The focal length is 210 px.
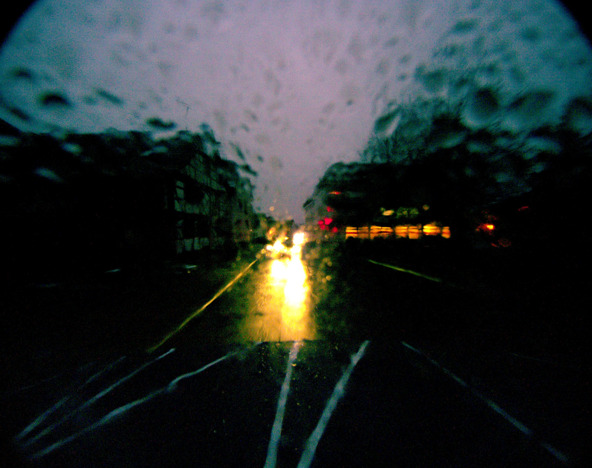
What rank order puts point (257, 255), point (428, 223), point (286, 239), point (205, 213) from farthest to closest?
point (428, 223)
point (257, 255)
point (286, 239)
point (205, 213)

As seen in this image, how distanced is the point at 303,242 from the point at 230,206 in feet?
105

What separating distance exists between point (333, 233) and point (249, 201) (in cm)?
1597

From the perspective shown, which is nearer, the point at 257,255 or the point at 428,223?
the point at 257,255

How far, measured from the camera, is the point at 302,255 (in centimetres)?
1718

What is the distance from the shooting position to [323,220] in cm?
3588

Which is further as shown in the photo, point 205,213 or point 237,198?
point 237,198

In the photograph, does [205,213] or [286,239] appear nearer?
[205,213]

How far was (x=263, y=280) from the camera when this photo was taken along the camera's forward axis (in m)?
7.95

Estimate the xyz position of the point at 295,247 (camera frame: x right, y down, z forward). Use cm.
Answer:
(-15, 91, 1653)

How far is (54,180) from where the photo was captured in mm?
11358

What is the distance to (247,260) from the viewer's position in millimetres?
14114

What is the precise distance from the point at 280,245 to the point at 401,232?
25595mm

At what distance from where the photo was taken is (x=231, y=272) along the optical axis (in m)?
9.73

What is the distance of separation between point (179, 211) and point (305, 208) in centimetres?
5402

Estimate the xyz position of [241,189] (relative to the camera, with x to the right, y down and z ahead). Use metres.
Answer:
(-6.16, -5.20, 22.90)

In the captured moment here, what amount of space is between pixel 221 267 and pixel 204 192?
686 centimetres

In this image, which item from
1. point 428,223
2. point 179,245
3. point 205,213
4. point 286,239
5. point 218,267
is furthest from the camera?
point 428,223

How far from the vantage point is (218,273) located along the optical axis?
29.9ft

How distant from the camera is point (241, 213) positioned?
22859 millimetres

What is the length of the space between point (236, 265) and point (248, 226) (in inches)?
580

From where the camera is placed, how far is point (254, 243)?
2882cm

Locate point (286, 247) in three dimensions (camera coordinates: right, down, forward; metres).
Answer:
(-0.86, 0.85, 16.31)
